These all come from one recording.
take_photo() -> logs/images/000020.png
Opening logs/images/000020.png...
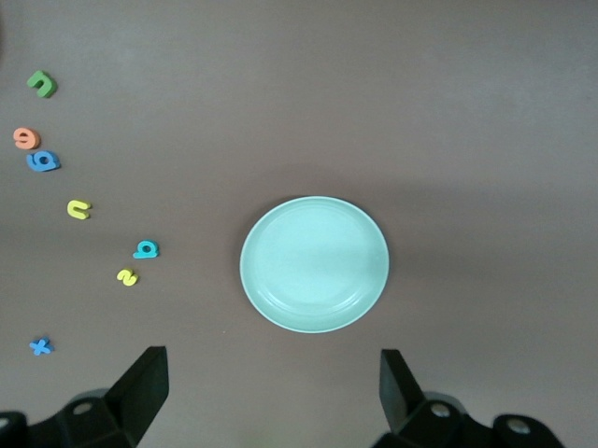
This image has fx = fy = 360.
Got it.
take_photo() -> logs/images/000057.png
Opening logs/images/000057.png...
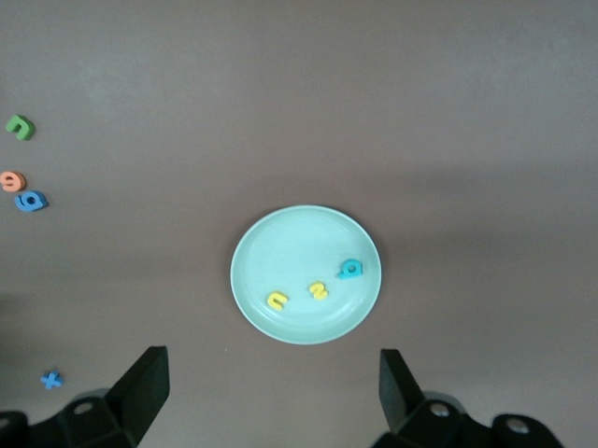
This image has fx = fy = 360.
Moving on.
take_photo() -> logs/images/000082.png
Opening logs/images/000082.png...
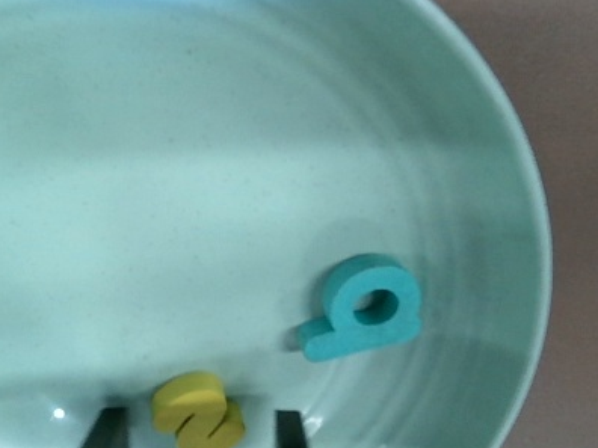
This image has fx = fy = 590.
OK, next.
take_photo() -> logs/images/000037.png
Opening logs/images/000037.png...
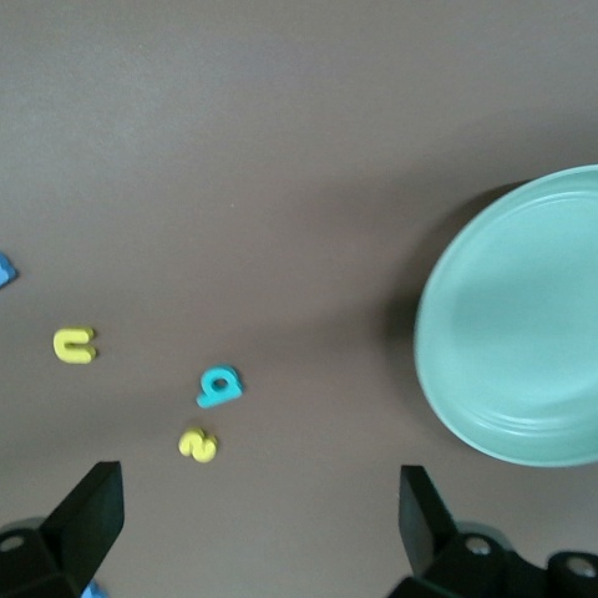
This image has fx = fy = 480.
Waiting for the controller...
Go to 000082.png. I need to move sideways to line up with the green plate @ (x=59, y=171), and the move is 3.0 centimeters to the left.
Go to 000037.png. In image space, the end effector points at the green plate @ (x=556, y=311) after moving up.
